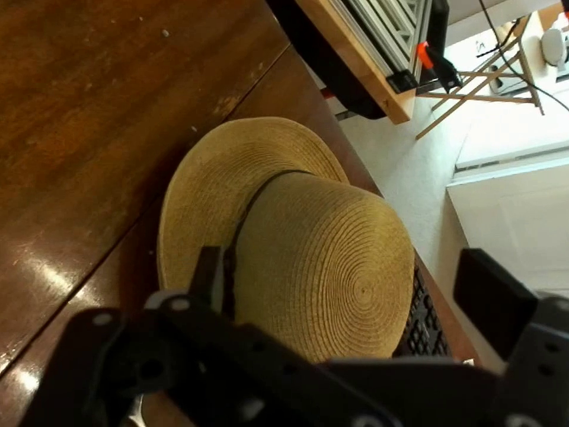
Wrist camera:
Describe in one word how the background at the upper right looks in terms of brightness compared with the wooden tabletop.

Brighter

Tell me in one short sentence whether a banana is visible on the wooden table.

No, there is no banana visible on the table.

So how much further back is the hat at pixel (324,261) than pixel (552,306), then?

Around 0.209 m

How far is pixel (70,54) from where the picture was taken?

Around 0.318 m

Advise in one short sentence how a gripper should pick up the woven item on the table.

Pinch the edge of its brim gently so the woven material isn't crushed.

